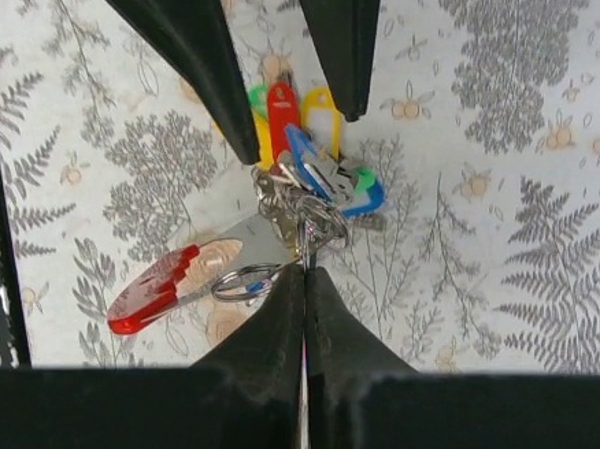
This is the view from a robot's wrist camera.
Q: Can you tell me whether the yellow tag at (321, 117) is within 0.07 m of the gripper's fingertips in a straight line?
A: No
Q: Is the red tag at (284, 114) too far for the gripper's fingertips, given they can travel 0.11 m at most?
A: Yes
